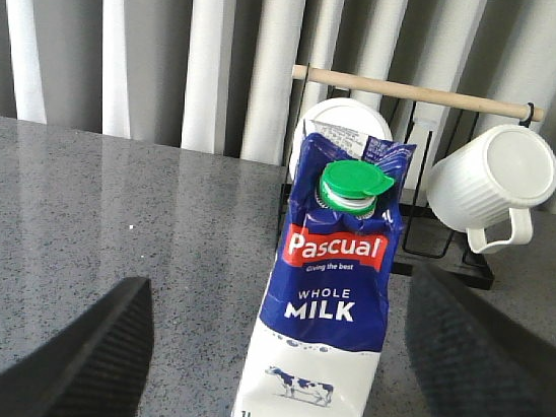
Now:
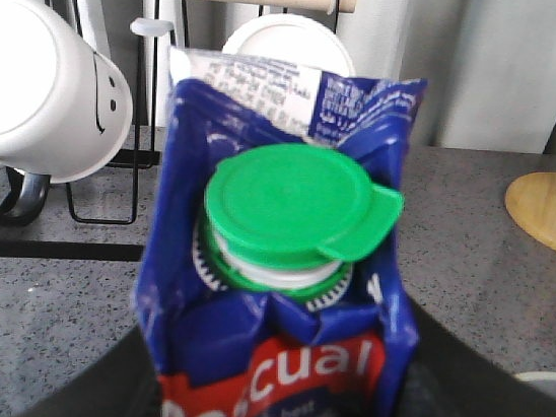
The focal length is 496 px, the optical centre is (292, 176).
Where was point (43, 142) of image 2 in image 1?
hidden
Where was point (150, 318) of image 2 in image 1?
on the gripper
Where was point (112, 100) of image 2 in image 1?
hidden
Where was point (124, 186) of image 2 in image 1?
hidden
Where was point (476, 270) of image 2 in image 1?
out of view
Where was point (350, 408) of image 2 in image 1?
moved
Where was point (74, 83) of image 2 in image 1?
hidden
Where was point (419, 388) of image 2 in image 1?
on the gripper
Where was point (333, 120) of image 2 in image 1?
moved
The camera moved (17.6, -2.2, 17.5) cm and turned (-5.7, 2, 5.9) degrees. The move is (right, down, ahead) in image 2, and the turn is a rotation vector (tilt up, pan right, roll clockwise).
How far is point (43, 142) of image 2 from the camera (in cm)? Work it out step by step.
Match in image 1: hidden, so can't triangulate
Depth ~ 24.8 cm
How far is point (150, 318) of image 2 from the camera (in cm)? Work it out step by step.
Match in image 1: it moves with the camera, so can't triangulate
Depth ~ 7.0 cm
